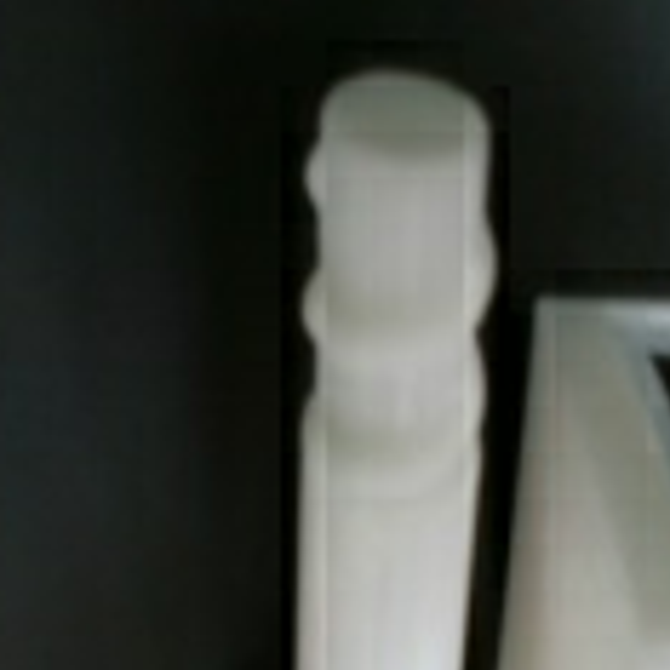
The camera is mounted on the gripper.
Could you estimate how far the rounded white peg-like bar at pixel (403, 443) is from the camera? Roughly 7 cm from the viewpoint.
Depth reading at the point at (191, 546)? 10 cm or so.
camera to the point at (329, 598) distance pls The camera is 8 cm from the point at (329, 598).
what's the real distance the rounded white peg-like bar at pixel (403, 443) to the point at (191, 615) The distance is about 4 cm.
